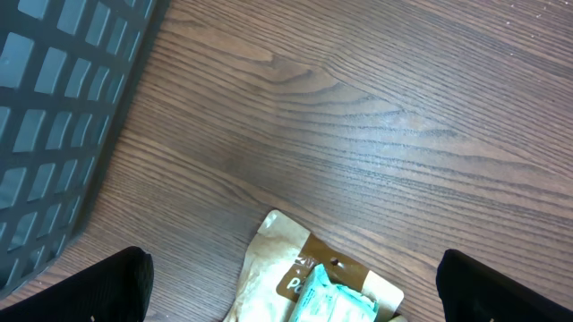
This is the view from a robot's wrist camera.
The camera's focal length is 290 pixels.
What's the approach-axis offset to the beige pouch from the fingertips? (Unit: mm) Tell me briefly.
Approximately 133 millimeters.
